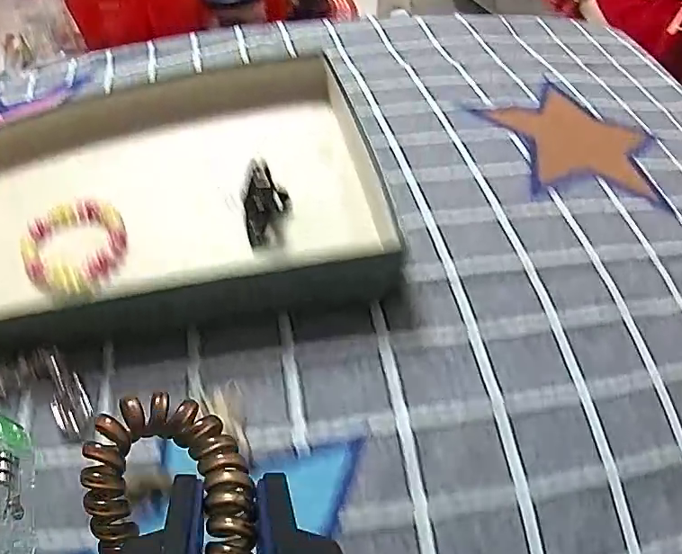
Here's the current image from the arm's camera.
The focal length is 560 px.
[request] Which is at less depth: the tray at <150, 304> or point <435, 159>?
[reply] The tray at <150, 304>
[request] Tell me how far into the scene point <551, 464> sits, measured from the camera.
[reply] 8.2 inches
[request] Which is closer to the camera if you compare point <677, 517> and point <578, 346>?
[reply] Point <677, 517>
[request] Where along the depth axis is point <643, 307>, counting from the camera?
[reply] 10.3 inches
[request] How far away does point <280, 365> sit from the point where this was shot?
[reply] 9.6 inches
